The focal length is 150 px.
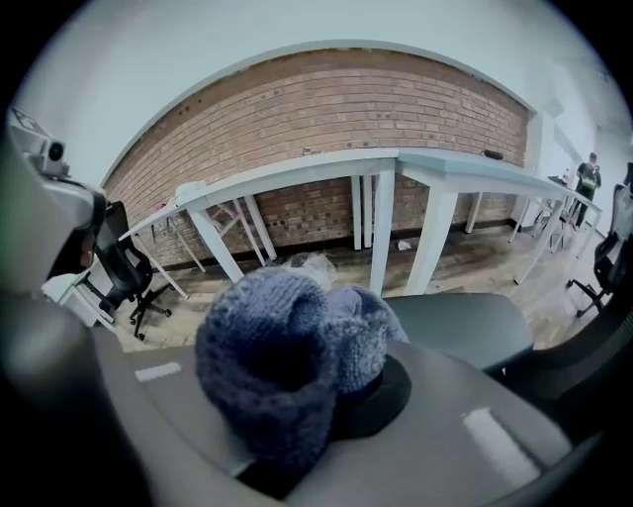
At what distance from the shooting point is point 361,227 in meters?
1.14

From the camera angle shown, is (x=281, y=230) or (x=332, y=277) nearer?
(x=332, y=277)

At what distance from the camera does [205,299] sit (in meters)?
1.05

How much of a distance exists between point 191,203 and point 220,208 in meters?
0.39

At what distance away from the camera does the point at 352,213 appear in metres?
1.12

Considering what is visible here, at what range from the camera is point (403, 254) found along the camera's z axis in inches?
43.18

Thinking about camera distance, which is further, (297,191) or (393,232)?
(393,232)

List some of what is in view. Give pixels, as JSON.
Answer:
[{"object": "cloth", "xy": [288, 361]}]

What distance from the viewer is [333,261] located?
117.0 centimetres

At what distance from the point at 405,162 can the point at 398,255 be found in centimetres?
86.7

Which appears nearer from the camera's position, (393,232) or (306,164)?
(306,164)

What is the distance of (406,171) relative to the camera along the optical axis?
0.38m

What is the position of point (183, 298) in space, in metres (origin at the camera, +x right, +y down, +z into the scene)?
(-1.272, 0.423, 1.089)

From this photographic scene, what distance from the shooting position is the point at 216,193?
0.45m

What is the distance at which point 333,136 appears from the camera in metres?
0.80

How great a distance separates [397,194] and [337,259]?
688 millimetres

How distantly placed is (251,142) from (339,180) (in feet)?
2.12

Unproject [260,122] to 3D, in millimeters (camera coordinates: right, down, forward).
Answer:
(-366, -819, 724)
